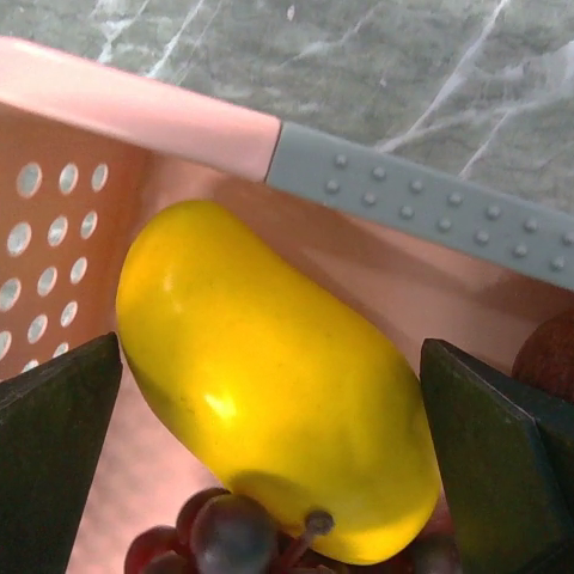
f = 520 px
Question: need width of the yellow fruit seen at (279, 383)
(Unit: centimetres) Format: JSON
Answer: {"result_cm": 5.4}

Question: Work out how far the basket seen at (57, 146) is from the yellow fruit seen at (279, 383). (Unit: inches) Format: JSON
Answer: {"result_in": 3.0}

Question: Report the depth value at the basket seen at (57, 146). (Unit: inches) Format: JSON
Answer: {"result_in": 4.8}

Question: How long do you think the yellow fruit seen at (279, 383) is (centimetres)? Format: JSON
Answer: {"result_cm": 10.4}

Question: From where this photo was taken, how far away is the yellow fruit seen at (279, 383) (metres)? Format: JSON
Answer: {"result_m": 0.124}

